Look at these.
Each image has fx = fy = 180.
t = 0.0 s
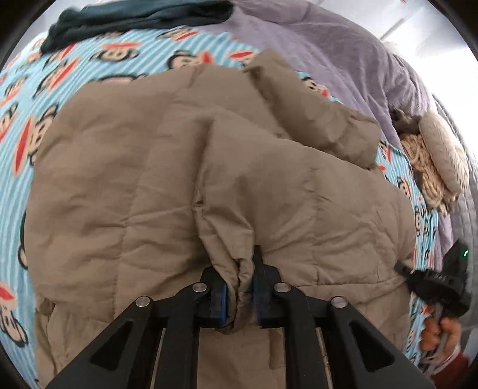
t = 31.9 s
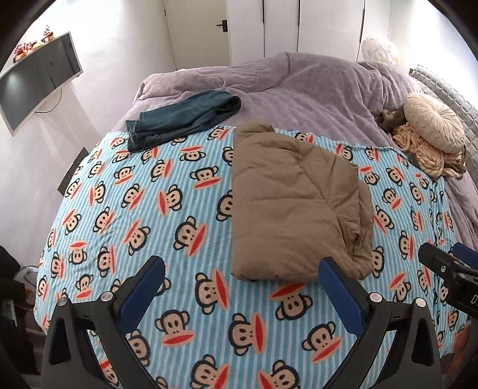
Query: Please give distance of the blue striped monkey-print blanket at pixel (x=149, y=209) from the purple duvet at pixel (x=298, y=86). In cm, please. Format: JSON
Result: {"estimate_cm": 88}
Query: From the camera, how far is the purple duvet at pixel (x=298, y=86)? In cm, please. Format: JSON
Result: {"estimate_cm": 77}
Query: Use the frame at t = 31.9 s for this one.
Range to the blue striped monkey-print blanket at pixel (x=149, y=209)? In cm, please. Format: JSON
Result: {"estimate_cm": 42}
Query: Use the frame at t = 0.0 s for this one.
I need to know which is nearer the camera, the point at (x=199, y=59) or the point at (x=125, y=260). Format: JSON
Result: {"estimate": "point at (x=125, y=260)"}
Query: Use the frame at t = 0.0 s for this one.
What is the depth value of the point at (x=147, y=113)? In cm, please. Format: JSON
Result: {"estimate_cm": 11}
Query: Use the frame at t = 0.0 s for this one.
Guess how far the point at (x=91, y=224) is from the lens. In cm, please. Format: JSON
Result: {"estimate_cm": 8}
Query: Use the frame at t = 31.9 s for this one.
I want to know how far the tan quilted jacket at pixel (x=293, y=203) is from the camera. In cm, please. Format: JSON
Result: {"estimate_cm": 30}
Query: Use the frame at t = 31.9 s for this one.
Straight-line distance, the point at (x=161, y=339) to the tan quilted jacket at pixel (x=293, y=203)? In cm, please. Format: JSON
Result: {"estimate_cm": 35}
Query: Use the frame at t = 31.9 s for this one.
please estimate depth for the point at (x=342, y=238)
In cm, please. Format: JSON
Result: {"estimate_cm": 28}
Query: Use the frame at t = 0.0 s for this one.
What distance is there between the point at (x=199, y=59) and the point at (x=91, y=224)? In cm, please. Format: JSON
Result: {"estimate_cm": 25}
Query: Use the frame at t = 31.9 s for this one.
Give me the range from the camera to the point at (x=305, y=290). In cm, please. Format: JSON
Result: {"estimate_cm": 32}
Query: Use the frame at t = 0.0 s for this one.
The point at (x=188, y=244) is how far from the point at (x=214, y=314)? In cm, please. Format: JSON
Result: {"estimate_cm": 5}
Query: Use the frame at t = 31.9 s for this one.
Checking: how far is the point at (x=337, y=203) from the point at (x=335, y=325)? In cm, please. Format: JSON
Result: {"estimate_cm": 24}
